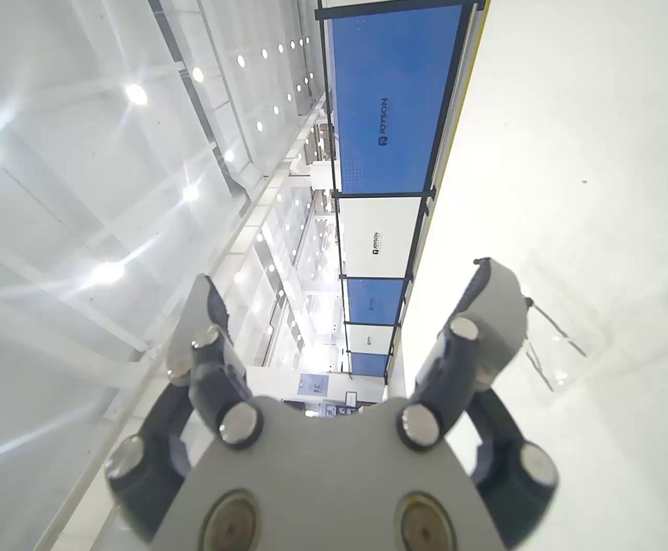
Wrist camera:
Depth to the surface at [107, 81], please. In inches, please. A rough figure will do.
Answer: 96 inches
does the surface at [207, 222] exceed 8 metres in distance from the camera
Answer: no
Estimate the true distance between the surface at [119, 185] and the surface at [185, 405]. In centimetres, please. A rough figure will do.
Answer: 376 centimetres
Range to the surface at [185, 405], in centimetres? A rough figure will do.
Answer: 8 centimetres
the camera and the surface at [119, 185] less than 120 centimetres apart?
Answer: no
